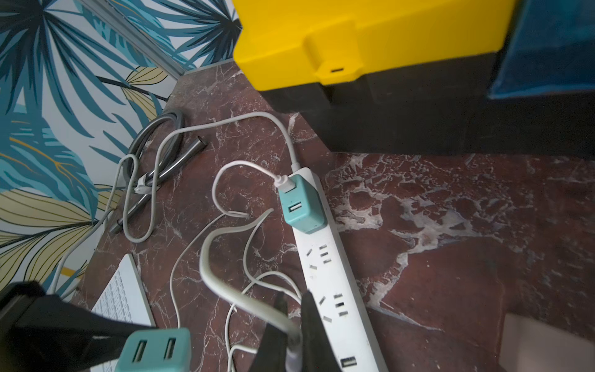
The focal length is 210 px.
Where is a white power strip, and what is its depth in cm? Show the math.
Position in the image: (329, 276)
Edge pixels: (306, 283), (350, 267)
Span in pixels = √((350 − 306)² + (283 − 267)²) = 47 px
True span ≈ 4.4 cm
Depth = focal length × true span / span in pixels = 210 × 4.4 / 47 = 19.7 cm
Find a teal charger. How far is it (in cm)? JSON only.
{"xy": [156, 349], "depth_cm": 14.0}
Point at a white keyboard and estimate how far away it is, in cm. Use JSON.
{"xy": [122, 304], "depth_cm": 36.8}
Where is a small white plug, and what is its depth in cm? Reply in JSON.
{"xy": [284, 183], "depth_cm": 17.6}
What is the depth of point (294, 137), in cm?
30.5
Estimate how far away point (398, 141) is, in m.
0.194
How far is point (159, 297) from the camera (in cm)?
33.4
